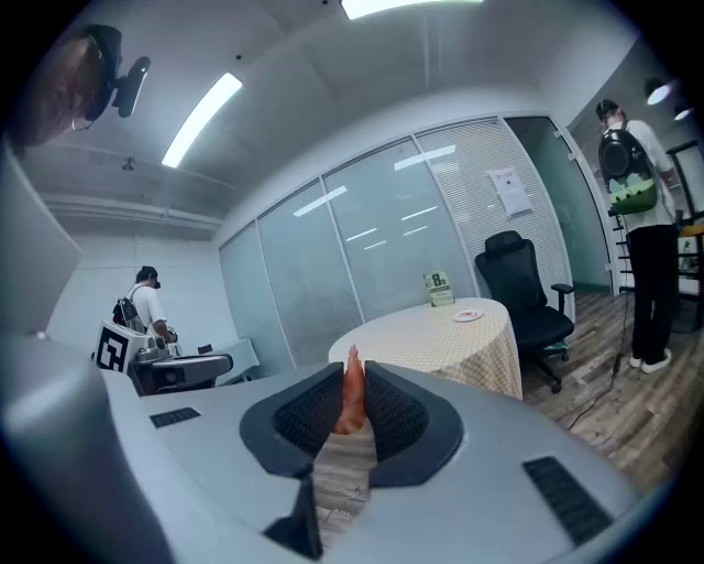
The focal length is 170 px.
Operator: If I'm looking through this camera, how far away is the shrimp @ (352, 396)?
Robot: Depth: 0.10 meters.
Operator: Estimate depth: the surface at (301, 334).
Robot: 1.87 meters or so.
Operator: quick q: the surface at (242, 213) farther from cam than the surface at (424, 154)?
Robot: yep
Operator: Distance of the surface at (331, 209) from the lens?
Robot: Somewhere near 1.66 meters.
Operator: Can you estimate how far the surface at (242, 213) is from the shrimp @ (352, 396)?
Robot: My estimate is 2.82 meters.
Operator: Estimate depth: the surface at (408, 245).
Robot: It's roughly 1.44 meters from the lens.
